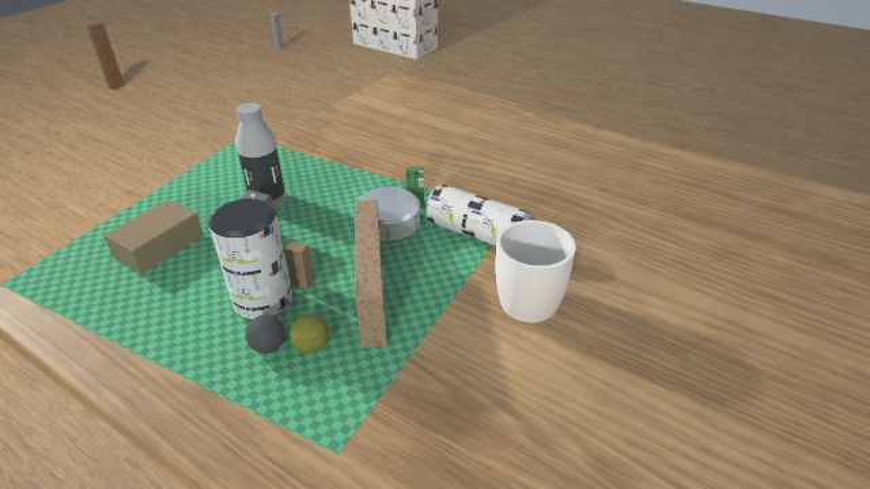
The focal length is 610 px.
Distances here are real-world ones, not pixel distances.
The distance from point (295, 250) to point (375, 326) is 13 cm.
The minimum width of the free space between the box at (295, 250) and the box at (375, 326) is 5 cm.
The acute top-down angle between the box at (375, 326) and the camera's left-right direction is 84 deg.
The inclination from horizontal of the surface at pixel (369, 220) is 0 deg.
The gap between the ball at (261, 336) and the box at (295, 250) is 7 cm.
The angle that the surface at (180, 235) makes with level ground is 90 deg.
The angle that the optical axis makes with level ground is 38 deg.
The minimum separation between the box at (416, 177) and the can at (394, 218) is 1 cm.
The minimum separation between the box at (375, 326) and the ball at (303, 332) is 3 cm.
